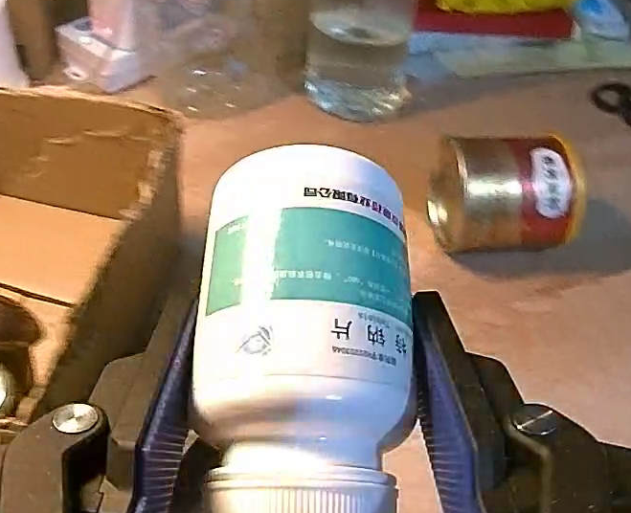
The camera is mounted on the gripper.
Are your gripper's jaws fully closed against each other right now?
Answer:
No, they are held apart by the object gripped between them.
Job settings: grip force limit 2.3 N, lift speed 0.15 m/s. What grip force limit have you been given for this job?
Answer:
The grip force limit is 2.3 N.
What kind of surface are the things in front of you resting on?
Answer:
They are resting on a brownish tabletop.
How far off is the spot at column 83, row 137 from whoever took this picture in cm? Roughly is fine. Digits only.
Answer:
25
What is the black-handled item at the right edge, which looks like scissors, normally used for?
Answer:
Cutting things
